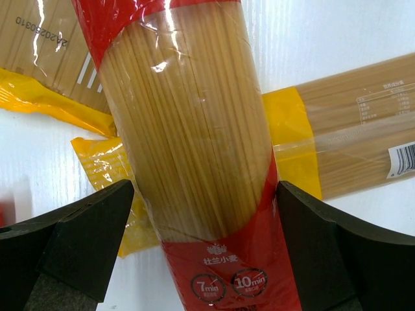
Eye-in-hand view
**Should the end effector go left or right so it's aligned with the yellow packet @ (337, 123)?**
right

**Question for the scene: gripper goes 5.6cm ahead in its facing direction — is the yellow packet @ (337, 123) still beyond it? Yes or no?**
no

